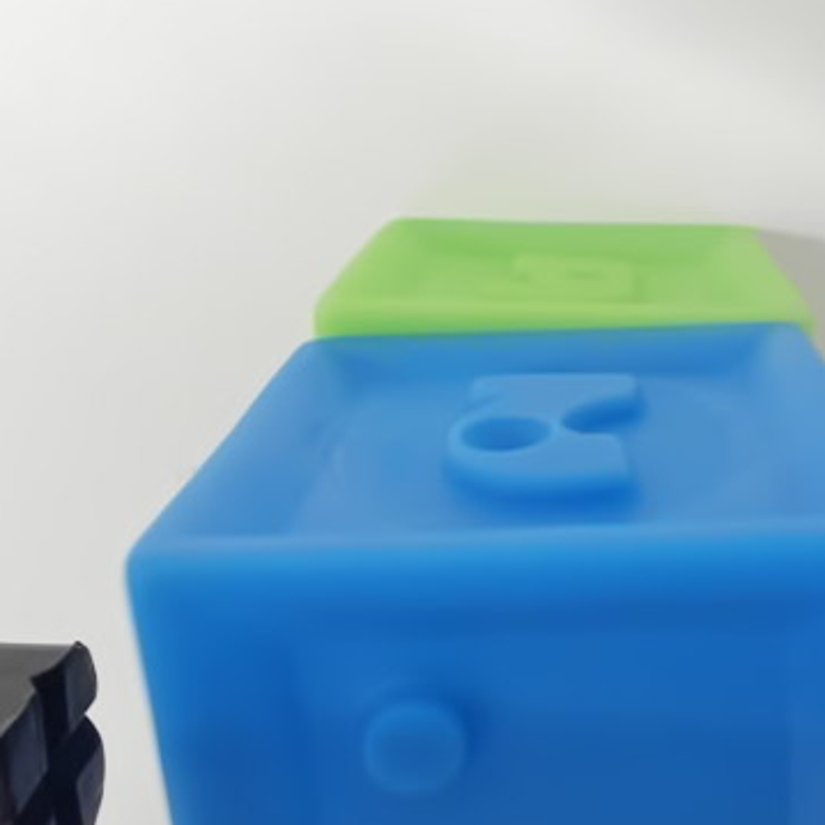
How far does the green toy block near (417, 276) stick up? 5.0 cm
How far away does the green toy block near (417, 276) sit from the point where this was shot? 13.9 cm
